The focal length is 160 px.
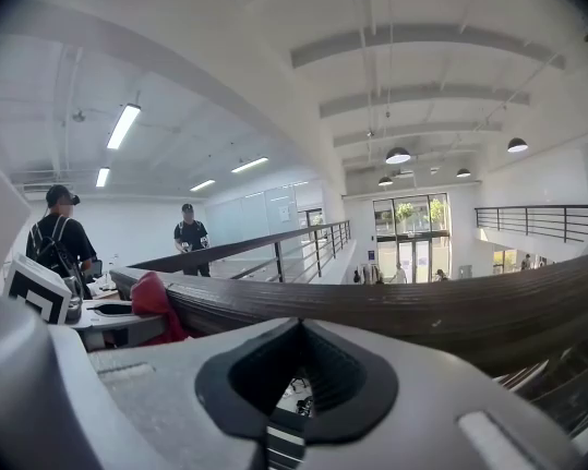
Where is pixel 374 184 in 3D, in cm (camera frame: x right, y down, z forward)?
(337.1, -211.7, 626.4)

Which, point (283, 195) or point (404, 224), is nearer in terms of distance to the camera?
point (283, 195)

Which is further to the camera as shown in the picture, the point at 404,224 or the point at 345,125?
the point at 404,224

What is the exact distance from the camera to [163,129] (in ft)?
9.187

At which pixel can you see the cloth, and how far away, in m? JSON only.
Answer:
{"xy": [154, 302], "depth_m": 0.171}

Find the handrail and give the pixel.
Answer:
(447, 302)

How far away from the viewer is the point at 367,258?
7024mm

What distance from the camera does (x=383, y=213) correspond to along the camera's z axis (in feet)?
21.689

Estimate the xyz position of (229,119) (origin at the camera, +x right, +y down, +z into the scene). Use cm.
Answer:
(-149.6, -264.5, 318.3)

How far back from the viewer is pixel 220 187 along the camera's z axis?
607.1 cm

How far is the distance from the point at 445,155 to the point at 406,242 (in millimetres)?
3977

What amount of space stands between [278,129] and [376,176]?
6.010 metres

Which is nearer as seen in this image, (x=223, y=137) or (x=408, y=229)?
(x=223, y=137)

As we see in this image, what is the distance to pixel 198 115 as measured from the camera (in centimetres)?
275.8

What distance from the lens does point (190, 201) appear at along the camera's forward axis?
596.4 centimetres

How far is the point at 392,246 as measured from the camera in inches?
262.19

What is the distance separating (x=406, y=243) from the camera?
254.81 inches

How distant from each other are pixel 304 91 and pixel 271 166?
117.53 inches

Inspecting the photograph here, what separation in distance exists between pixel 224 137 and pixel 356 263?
701.6cm
